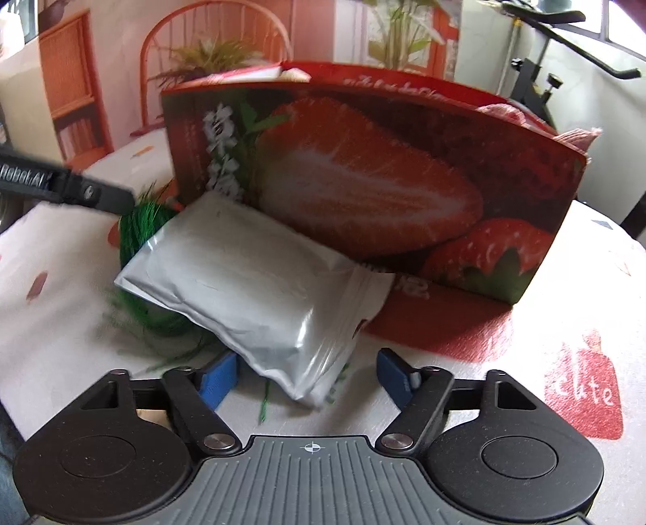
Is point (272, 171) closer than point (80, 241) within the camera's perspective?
Yes

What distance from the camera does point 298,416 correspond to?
0.506 feet

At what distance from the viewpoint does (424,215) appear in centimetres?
19.0

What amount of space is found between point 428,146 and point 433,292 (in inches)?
4.30

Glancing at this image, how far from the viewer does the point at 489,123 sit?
13.3 centimetres

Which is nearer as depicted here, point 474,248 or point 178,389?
point 178,389

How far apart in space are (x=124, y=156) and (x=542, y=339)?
66.0 cm

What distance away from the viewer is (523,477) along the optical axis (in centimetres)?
3.8

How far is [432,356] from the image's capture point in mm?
180

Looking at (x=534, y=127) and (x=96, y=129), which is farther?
(x=96, y=129)

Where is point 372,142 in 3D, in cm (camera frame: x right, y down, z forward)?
(3.9, -8.7, 17.0)

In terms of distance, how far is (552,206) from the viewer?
14.3 centimetres

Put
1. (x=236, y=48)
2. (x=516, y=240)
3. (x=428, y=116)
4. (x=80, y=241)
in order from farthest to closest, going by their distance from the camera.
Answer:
(x=236, y=48) > (x=80, y=241) > (x=516, y=240) > (x=428, y=116)

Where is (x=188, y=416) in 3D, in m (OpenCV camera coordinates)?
(-0.030, 0.033, 0.066)

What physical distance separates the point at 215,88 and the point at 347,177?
4.54 inches

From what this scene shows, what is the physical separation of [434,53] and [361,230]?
879 millimetres

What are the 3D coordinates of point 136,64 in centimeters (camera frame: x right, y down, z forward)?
(-48.7, -62.2, 58.2)

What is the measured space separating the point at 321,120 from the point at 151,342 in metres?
0.183

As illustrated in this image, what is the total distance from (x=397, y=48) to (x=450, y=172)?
32.05 inches

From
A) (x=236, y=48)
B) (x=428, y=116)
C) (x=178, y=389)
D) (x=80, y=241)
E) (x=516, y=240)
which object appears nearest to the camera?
(x=178, y=389)

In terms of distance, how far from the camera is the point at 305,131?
17.9 cm

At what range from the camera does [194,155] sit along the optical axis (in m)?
0.222

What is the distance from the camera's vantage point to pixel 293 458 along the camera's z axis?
5.3 cm
